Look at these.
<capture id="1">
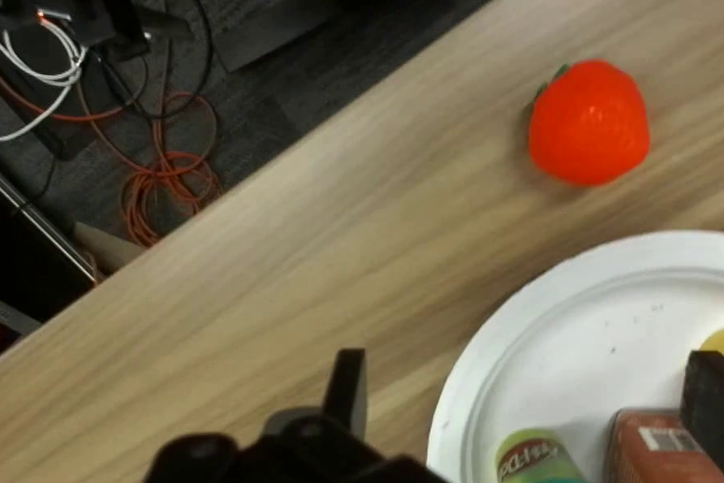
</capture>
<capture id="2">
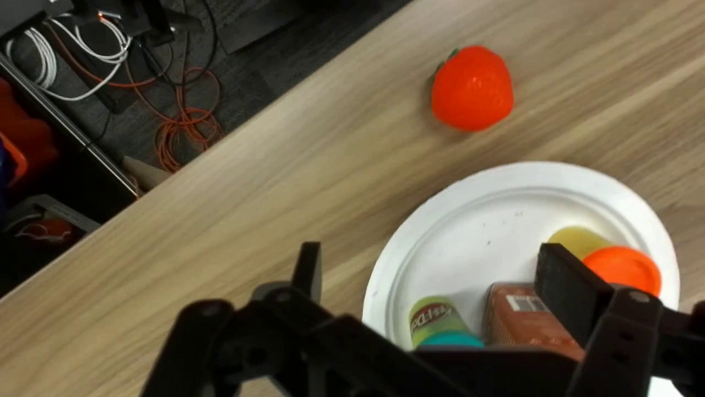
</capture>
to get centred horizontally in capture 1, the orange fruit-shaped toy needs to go left.
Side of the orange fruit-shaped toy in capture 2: right.
